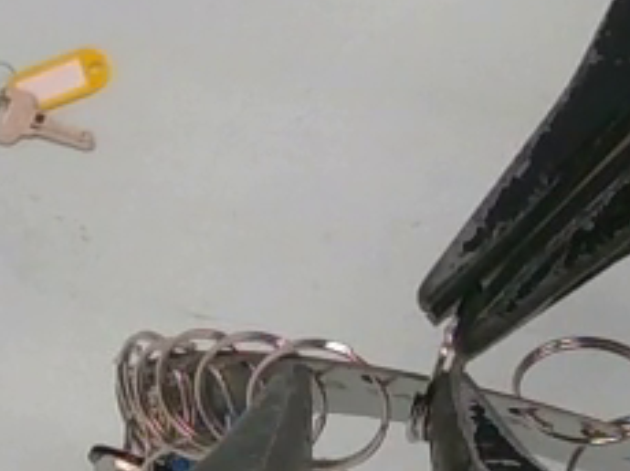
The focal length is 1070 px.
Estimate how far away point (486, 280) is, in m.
0.143
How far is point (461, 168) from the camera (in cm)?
43.9
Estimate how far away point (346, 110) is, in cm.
45.7
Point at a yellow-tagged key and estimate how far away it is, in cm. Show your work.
Position in the image: (69, 78)
Edges: (28, 92), (108, 63)
Size in the image = sqrt((108 - 28)^2 + (92 - 63)^2) = 85 px
True size ≈ 3.7 cm
Depth = focal length * true size / size in the image = 1070 * 3.7 / 85 = 46.6 cm
